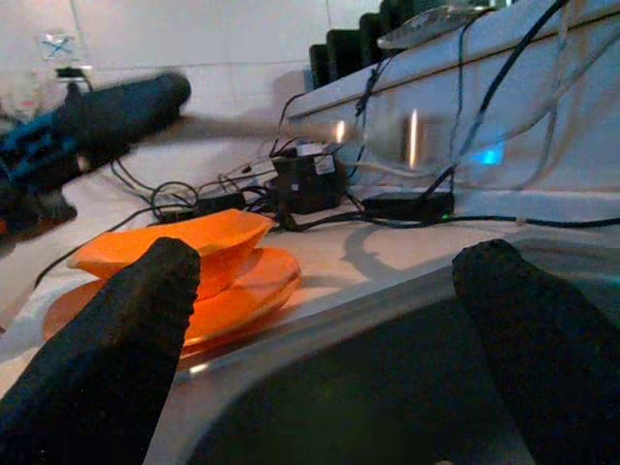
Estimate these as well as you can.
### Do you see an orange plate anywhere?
Yep.

